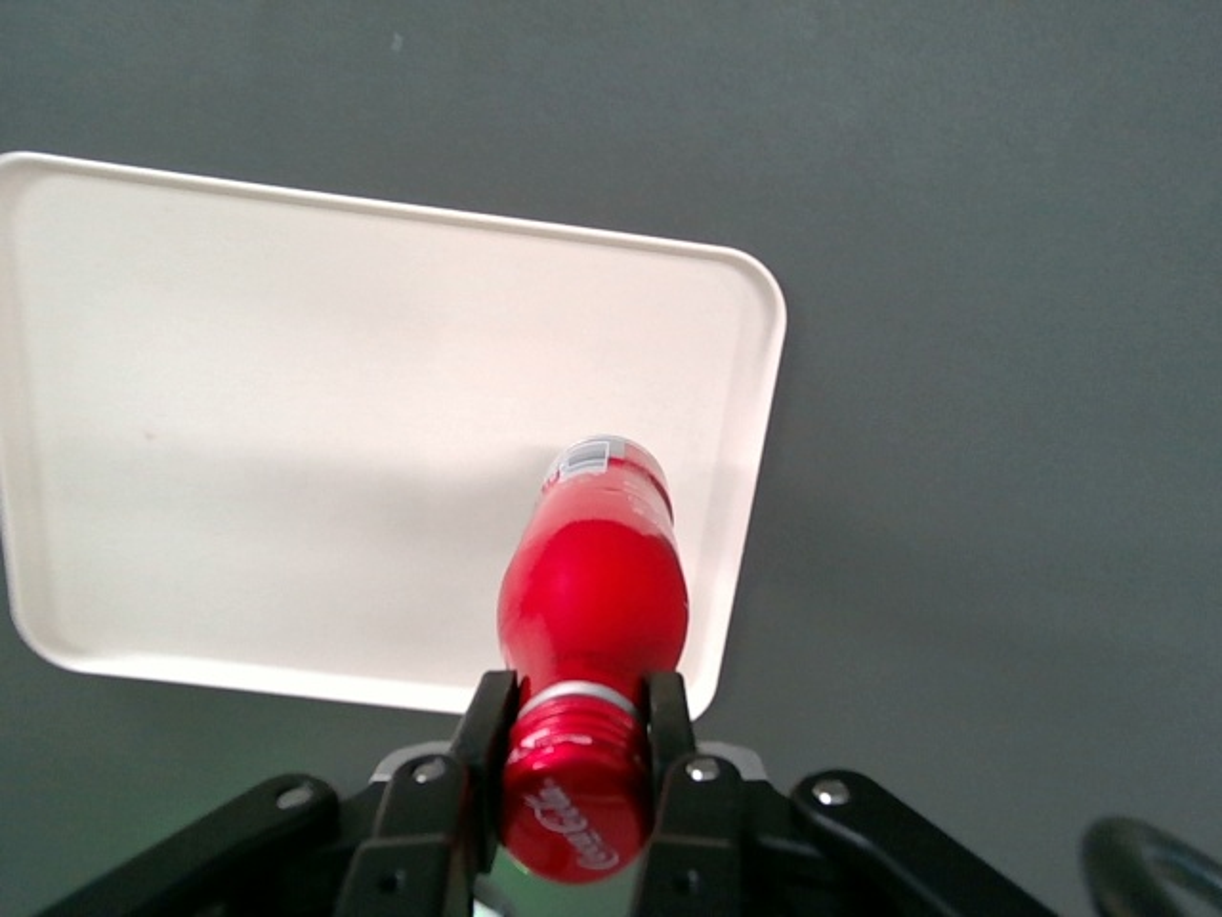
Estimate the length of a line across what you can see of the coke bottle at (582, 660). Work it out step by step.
Physical size ≈ 4.0 cm
Endpoints: (506, 660), (676, 660)
Size in pixels = 676 - 506 = 170 px
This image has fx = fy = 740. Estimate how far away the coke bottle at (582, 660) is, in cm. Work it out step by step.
Depth = focal length · physical size / size in pixels = 740 · 4.0 / 170 = 17.4 cm
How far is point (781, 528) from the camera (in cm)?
39.2
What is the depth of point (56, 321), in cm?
35.0
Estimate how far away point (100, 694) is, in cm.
40.6
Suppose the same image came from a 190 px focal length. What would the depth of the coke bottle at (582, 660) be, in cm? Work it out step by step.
Depth = focal length · physical size / size in pixels = 190 · 4.0 / 170 = 4.5 cm
